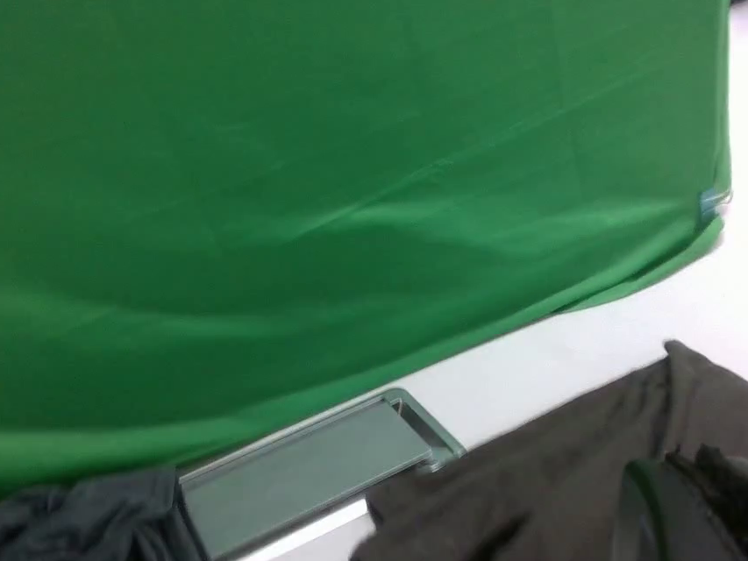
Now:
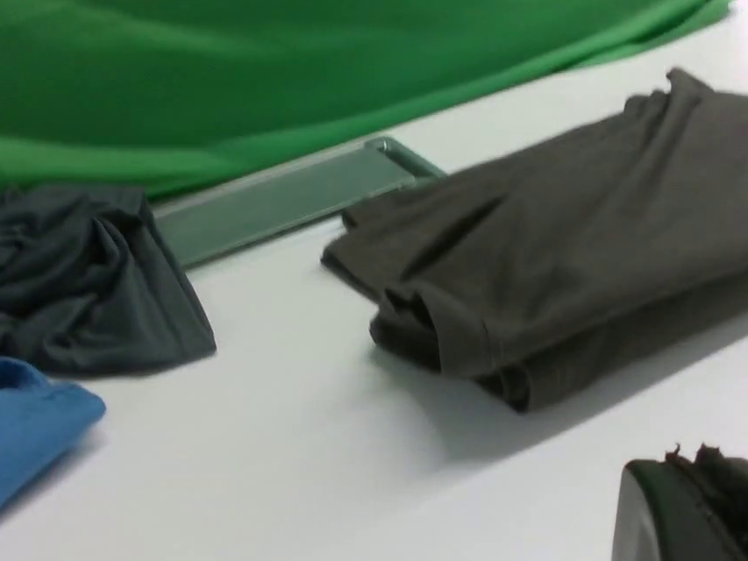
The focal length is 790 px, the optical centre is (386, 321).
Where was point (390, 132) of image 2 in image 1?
[403, 383]
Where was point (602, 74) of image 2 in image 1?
[602, 319]
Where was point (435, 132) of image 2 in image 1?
[447, 384]
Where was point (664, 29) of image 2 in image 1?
[657, 264]
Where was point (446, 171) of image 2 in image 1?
[463, 444]
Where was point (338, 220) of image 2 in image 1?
[363, 504]
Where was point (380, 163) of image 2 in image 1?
[396, 425]
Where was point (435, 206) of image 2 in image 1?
[457, 497]
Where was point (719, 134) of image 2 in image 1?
[719, 432]
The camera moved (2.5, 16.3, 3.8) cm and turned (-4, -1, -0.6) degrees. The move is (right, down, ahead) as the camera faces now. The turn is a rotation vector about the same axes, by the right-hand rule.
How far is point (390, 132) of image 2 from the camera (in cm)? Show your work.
Same point in image 1: (403, 383)
Lens distortion: small
With the camera's turn undone = (403, 383) rotated by (4, 1, 0.6) degrees = (416, 328)
Shift in y = 328 - 132 = 196 px
Pixels from centre = 328 - 321 = 7 px
Depth = (focal length * move down - pixels from centre * move ahead) / shift = (790 * 16.3 - 7 * 3.8) / 196 = (12877 - 26.6) / 196 = 12850.4 / 196 = 65.6 cm
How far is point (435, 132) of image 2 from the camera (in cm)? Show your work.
Same point in image 1: (447, 384)
Lens distortion: small
With the camera's turn undone = (447, 384) rotated by (4, 1, 0.6) degrees = (460, 329)
Shift in y = 329 - 132 = 197 px
Pixels from centre = 329 - 321 = 8 px
Depth = (focal length * move down - pixels from centre * move ahead) / shift = (790 * 16.3 - 8 * 3.8) / 197 = (12877 - 30.4) / 197 = 12846.6 / 197 = 65.2 cm
